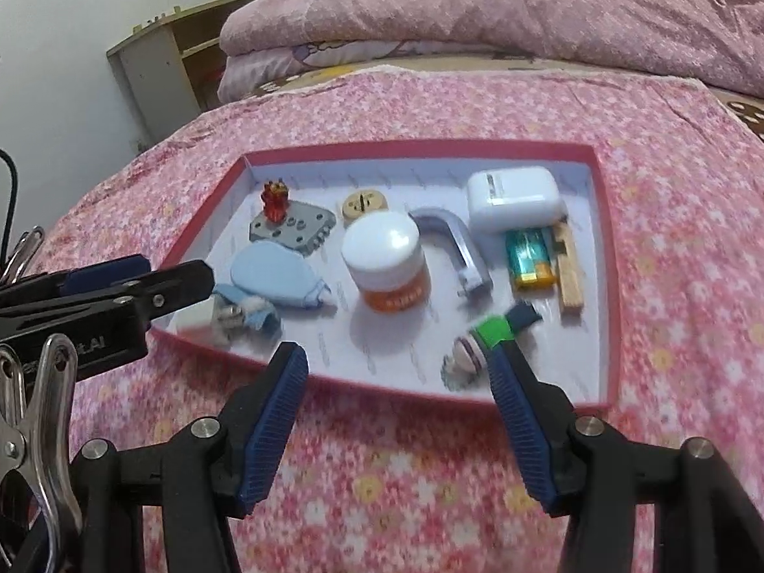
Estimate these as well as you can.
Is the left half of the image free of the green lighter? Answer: Yes.
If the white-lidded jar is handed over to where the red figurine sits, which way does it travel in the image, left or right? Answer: Left.
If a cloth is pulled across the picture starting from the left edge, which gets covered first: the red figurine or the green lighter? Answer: The red figurine.
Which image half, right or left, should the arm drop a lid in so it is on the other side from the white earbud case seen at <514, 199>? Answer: Left.
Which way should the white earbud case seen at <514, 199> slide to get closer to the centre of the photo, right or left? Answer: Left.
